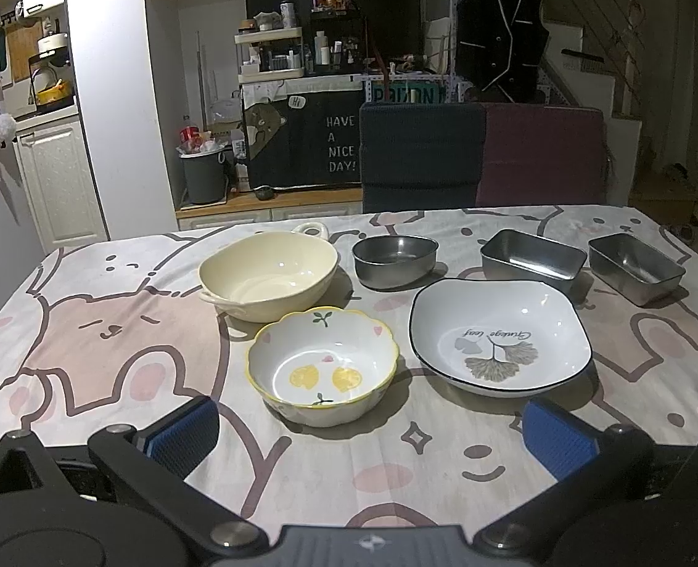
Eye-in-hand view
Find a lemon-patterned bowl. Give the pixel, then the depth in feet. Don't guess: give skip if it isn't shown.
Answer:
<323, 365>, 1.6 feet
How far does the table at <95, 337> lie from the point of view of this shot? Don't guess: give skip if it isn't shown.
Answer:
roughly 1.8 feet
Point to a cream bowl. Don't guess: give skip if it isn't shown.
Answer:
<269, 275>
